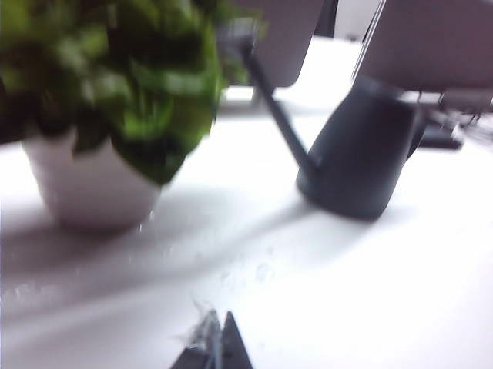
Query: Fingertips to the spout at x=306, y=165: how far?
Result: About 38.3cm
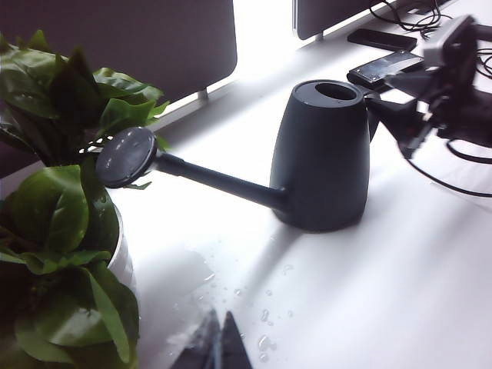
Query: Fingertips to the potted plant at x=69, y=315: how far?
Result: About 12.6cm
